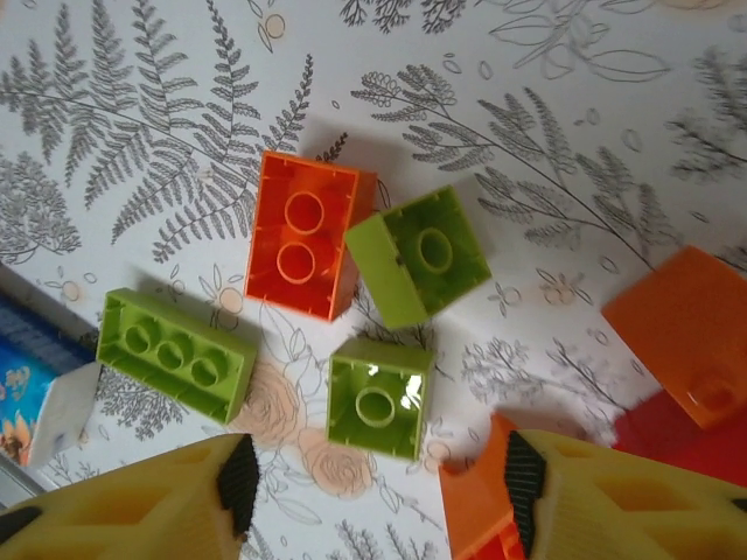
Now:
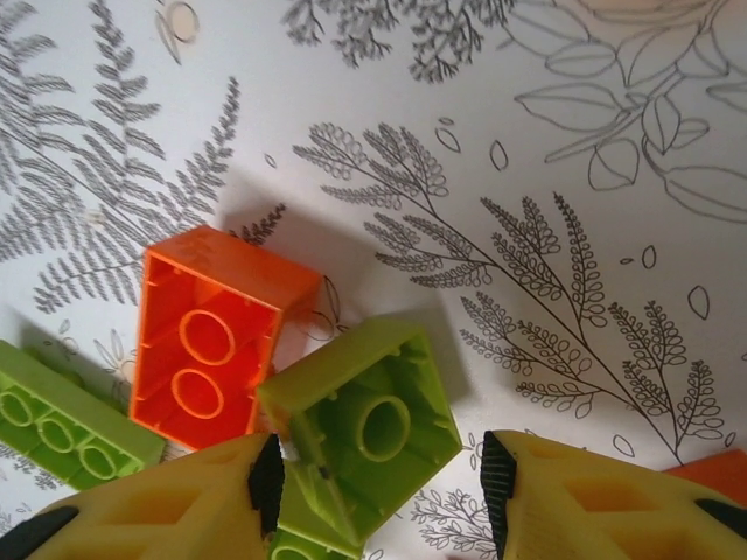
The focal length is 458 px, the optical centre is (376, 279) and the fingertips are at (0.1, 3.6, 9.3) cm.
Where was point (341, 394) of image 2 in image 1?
[404, 216]
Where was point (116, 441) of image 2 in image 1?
[223, 344]
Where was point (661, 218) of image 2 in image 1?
[593, 89]
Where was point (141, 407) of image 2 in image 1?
[252, 285]
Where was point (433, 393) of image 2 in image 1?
[466, 239]
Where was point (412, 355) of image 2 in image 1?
[447, 208]
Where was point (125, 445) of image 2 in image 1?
[229, 345]
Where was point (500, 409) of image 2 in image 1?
[516, 256]
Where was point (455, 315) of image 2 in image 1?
[473, 188]
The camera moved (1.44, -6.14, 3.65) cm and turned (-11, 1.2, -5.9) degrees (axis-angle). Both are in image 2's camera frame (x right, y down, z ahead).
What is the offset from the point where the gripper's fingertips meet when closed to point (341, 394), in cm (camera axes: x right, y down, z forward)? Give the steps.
In image 1: (404, 216)
Lens distortion: small
Without the rotation = (404, 216) rotated by (11, -1.2, 5.9) degrees = (407, 126)
Disparity in y = 126 − 394 = -268 px
Pixels from centre = 126 − 279 = -153 px
Depth = (focal length × move down − pixels from centre × move ahead) ÷ disparity = (458 × (-6.14) − (-153) × 3.65) ÷ (-268) = (-2812.12 − (-558.45)) ÷ (-268) = -2253.67 ÷ (-268) = 8.4 cm
Right of the camera = (x − centre x) × depth ÷ focal length = (341 − 376) × 8.4 ÷ 458 = -0.6 cm
Down from the camera = (y − centre y) × depth ÷ focal length = (394 − 279) × 8.4 ÷ 458 = 2.1 cm
From the fingertips = (right, down, depth) − fingertips = (-0.6, 2.1, 8.4) − (0.1, 3.6, 9.3) = (-0.7, -1.5, -0.9) cm
Is that point where the fingertips would close? maybe
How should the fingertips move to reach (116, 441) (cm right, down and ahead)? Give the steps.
In image 1: (223, 344)
Lens distortion: small
Without the rotation = (223, 344) rotated by (11, -1.2, 5.9) degrees = (212, 239)
Disparity in y = 239 − 441 = -202 px
Pixels from centre = 239 − 279 = -40 px
Depth = (focal length × move down − pixels from centre × move ahead) ÷ disparity = (458 × (-6.14) − (-40) × 3.65) ÷ (-202) = (-2812.12 − (-146)) ÷ (-202) = -2666.12 ÷ (-202) = 13.2 cm
Right of the camera = (x − centre x) × depth ÷ focal length = (116 − 376) × 13.2 ÷ 458 = -7.5 cm
Down from the camera = (y − centre y) × depth ÷ focal length = (441 − 279) × 13.2 ÷ 458 = 4.7 cm
From the fingertips = (right, down, depth) − fingertips = (-7.5, 4.7, 13.2) − (0.1, 3.6, 9.3) = (-7.6, 1.1, 3.9) cm
Is that point where the fingertips would close? no
